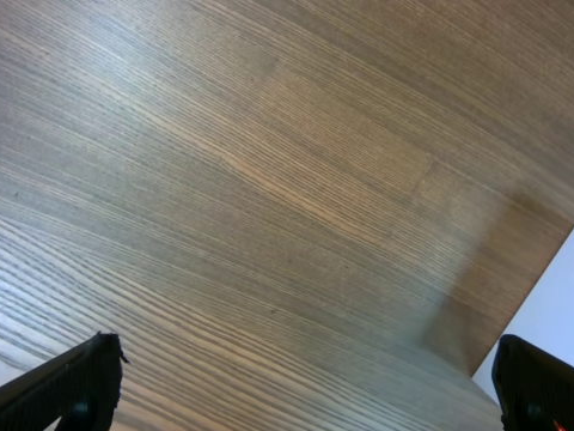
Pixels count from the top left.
which one is more distant the point at (104, 383) or the point at (147, 277)
point at (147, 277)
Give me the direct distance from the point at (147, 277) to the point at (213, 377). Report lengths in centimetres. Roughly is fine. Leave out the unit.
11
Can you tell how far the point at (48, 351) is from the camera? Report lengths in centimetres. Roughly is fine. Leave out the unit.
34
distance from the point at (87, 61) to the point at (104, 383)? Report lengths in centimetres. Roughly is fine. Leave out the unit.
30
